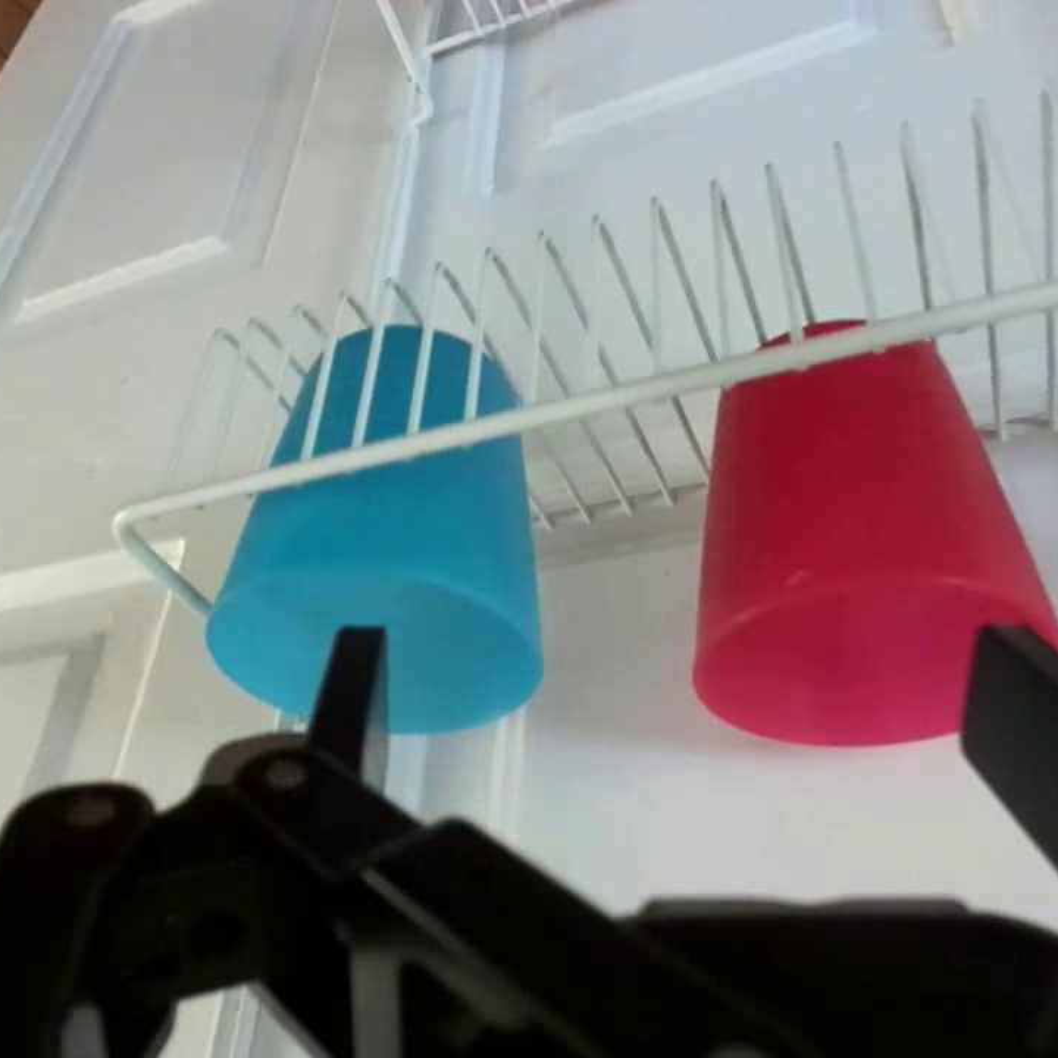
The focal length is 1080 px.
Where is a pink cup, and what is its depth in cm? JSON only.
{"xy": [864, 515], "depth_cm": 22.5}
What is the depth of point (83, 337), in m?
0.582
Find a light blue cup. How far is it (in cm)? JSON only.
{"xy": [401, 545], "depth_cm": 23.1}
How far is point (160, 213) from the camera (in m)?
0.631
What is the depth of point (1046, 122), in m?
0.376
